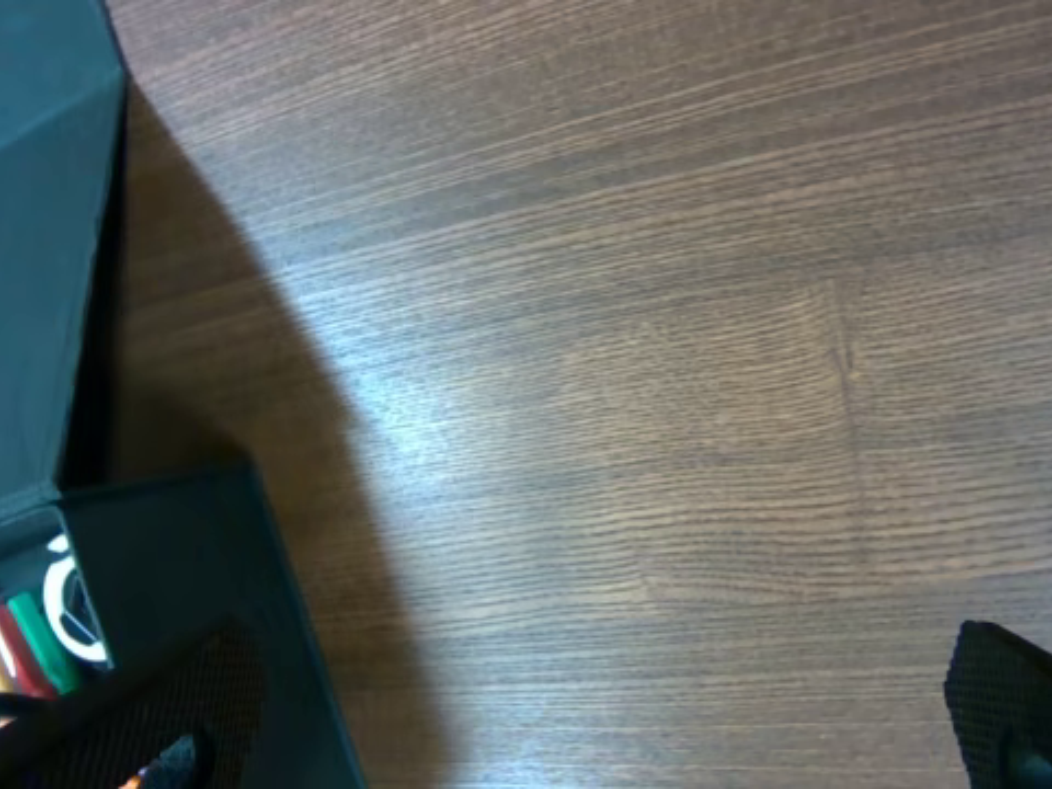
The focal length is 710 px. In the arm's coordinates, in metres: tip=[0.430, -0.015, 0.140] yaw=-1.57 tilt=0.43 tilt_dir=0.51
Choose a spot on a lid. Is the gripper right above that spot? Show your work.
Lid: pixel (16, 66)
Where the gripper would land: (706, 469)
Offset right in the picture: about -0.294 m
Offset up in the picture: about 0.158 m
Picture right, in the arm's axes = (cos(yaw), sin(yaw)) = (cos(-1.57), sin(-1.57)) = (0.001, -1.000)
Picture up, in the arm's axes = (-sin(yaw), cos(yaw)) = (1.000, 0.001)
Move = offset right * picture right + offset up * picture up = -0.294 * (0.001, -1.000) + 0.158 * (1.000, 0.001) = (0.158, 0.294) m
New position = tip + move = (0.430, -0.015) + (0.158, 0.294) = (0.588, 0.279) m
Length of the move = sqrt(0.158^2 + 0.294^2) = 0.334 m
Lined up (within 0.02 m)? 0.334 >= 0.02, so no
